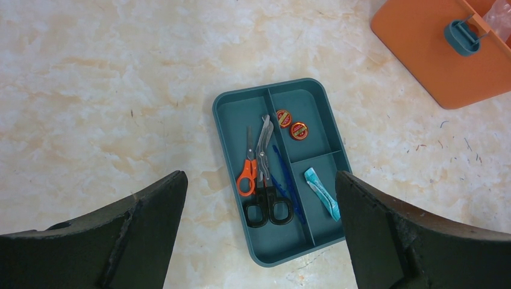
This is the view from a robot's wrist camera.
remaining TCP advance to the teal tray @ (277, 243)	34 millimeters.
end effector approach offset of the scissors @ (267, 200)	74 millimeters.
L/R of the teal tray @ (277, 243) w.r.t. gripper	Right.
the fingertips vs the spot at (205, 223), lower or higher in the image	Higher.
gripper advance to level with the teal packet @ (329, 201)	83 millimeters.
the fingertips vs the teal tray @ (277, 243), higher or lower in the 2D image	Higher.
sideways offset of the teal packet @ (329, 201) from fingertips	92 millimeters to the right.
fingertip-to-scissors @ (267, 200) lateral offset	9 millimeters to the right.
